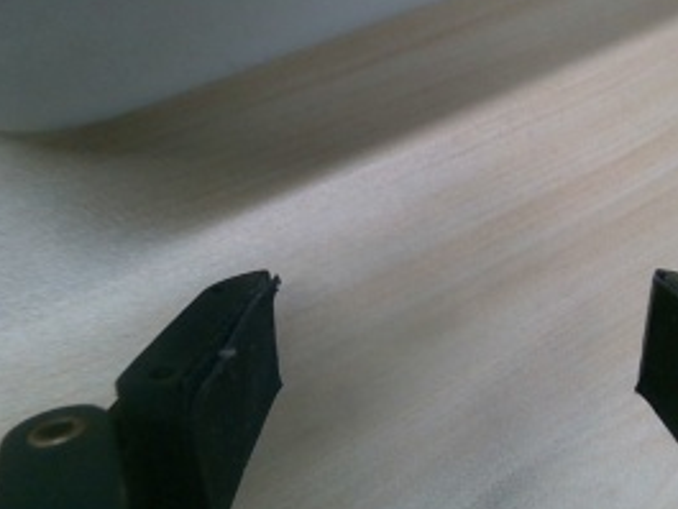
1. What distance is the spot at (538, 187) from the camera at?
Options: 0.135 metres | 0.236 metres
0.135 metres
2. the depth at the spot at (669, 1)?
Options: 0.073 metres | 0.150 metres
0.150 metres
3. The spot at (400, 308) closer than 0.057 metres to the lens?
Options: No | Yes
No
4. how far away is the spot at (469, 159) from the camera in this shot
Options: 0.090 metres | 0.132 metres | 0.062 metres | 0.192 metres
0.132 metres
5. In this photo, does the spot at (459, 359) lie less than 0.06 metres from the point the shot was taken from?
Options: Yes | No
No
